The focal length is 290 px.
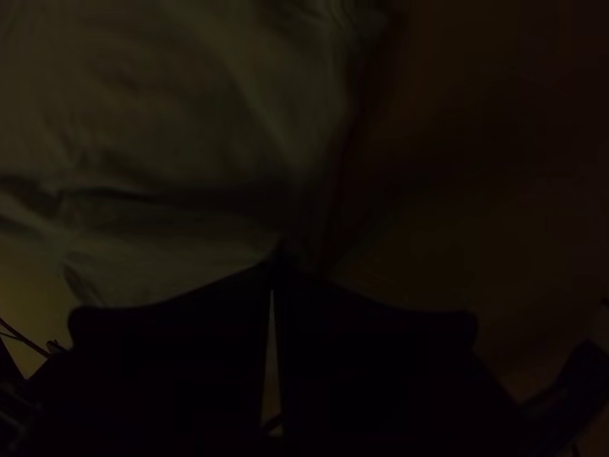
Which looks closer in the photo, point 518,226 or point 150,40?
point 150,40

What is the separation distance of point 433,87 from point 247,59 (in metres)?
0.10

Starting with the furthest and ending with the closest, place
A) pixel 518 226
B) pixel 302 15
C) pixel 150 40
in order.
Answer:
1. pixel 518 226
2. pixel 150 40
3. pixel 302 15

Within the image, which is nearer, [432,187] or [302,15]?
[302,15]

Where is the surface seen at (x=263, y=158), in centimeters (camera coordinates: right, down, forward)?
(-1.8, -3.1, 12.6)

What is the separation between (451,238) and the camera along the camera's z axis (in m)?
0.16

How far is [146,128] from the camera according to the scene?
12.3 centimetres

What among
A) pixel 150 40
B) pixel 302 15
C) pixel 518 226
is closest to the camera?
pixel 302 15

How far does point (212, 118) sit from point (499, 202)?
16.7 cm

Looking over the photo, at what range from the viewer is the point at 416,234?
0.516 ft

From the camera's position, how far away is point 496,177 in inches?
5.60

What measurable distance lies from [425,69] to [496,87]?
0.05 m

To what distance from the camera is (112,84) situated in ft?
0.43

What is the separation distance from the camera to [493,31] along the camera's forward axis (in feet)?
0.37

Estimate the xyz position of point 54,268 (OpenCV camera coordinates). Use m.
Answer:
(-0.196, 0.040, 0.168)

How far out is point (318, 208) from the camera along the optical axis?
13.5 cm

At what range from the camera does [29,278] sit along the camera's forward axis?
20.5cm

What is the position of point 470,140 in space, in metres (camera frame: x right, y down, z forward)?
(0.093, -0.044, 0.136)

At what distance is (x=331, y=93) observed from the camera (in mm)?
111

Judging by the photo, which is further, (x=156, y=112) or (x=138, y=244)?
(x=138, y=244)

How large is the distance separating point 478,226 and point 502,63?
0.10 metres

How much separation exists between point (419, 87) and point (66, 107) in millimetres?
224

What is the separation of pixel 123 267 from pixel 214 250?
6.8 cm
